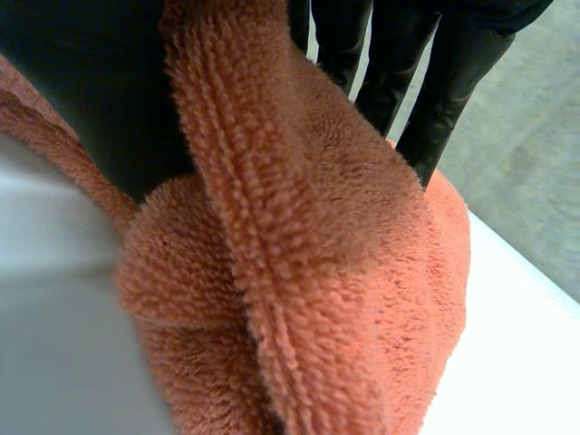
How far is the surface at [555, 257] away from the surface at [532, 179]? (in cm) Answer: 12.1 cm
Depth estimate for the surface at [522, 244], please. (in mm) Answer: 549 mm
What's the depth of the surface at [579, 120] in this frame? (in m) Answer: 0.507 m
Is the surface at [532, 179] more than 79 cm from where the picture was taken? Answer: No
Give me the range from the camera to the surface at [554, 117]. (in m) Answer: 0.524 m
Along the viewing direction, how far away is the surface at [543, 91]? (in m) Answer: 0.532 m
